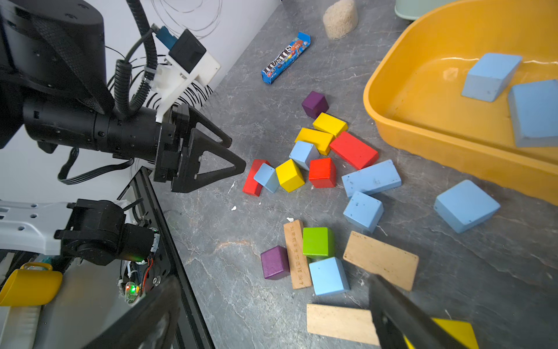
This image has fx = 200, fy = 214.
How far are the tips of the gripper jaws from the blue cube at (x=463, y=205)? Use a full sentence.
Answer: The distance from the fingertips to the blue cube at (x=463, y=205) is 18.5 cm.
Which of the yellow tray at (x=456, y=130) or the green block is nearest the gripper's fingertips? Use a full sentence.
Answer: The fingertips lie closer to one of the yellow tray and the green block: the green block.
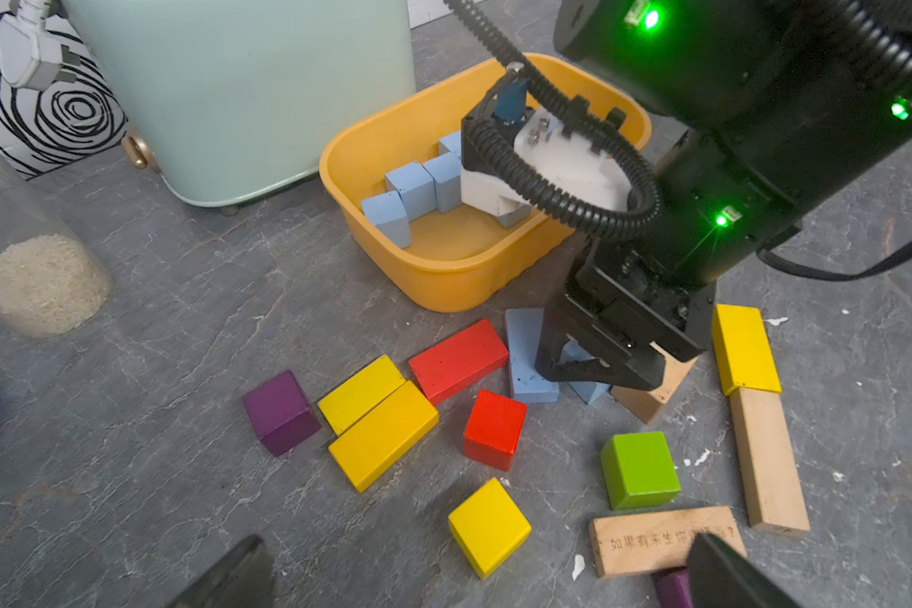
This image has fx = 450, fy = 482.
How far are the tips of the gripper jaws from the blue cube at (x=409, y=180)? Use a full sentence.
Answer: The distance from the fingertips to the blue cube at (x=409, y=180) is 29.8 cm.
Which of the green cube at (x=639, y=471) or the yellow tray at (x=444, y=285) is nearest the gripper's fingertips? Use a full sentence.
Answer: The fingertips lie closer to one of the green cube at (x=639, y=471) and the yellow tray: the green cube.
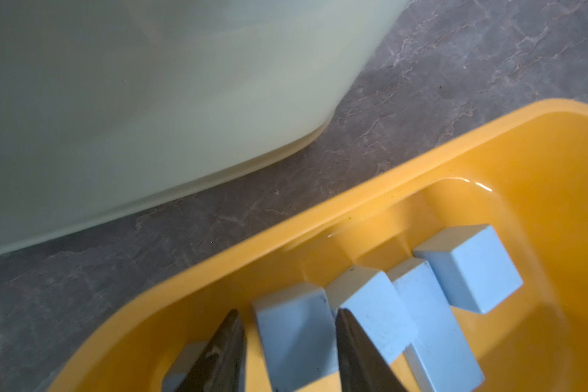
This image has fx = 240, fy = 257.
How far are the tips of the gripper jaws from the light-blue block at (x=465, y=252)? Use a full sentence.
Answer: The distance from the fingertips to the light-blue block at (x=465, y=252) is 9.0 cm.
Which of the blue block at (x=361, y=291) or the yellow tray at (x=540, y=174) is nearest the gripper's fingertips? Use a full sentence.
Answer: The fingertips lie closer to one of the blue block at (x=361, y=291) and the yellow tray: the blue block.
